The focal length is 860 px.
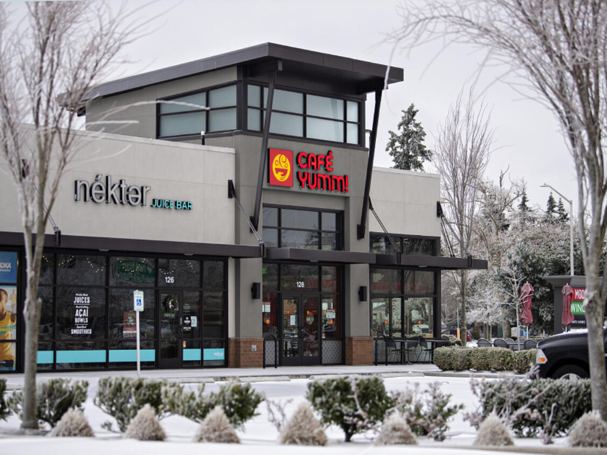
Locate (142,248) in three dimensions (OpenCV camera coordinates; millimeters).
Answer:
(-4688, 610, 25145)

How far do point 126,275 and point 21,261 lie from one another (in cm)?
326

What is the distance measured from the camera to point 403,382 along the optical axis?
23.6 metres

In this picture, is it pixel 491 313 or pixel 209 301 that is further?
pixel 491 313

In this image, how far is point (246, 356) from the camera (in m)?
28.3

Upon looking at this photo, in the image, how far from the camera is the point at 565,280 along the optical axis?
1152 inches

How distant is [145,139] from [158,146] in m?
0.73

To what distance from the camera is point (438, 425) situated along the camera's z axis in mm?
11169

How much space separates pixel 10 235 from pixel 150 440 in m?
13.6

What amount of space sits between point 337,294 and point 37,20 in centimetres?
2073

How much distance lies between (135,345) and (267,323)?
4.97 meters

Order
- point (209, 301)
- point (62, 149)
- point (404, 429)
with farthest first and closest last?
1. point (209, 301)
2. point (62, 149)
3. point (404, 429)

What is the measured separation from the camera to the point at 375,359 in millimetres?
32130

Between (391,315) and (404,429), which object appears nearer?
(404,429)

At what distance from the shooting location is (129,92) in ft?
106

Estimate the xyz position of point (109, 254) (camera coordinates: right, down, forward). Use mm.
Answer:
(-5852, 809, 26017)

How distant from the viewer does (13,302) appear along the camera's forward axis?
79.7ft

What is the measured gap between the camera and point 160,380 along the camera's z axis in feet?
40.1

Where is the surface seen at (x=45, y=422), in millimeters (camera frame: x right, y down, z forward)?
(-3698, 2796, 12352)

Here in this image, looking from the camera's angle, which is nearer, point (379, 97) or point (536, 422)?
point (536, 422)

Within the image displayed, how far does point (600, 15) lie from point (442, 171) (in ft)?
89.0

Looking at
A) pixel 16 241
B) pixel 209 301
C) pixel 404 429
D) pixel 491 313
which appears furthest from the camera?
pixel 491 313

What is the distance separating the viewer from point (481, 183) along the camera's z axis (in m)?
56.2
